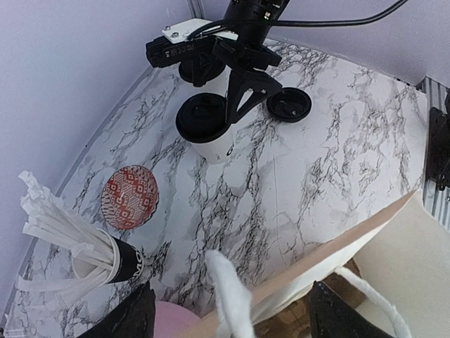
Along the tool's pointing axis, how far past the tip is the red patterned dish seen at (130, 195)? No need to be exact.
31 cm
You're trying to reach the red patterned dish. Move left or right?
left
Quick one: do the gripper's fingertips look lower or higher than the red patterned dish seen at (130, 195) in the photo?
lower
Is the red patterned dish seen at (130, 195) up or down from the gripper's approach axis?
down
